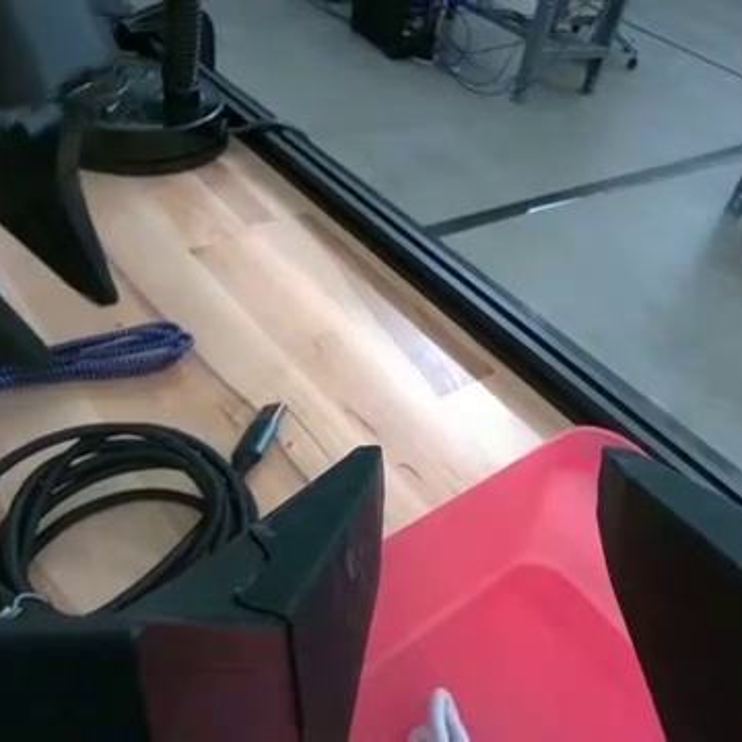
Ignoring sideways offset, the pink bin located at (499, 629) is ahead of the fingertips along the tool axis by 99 millimeters.
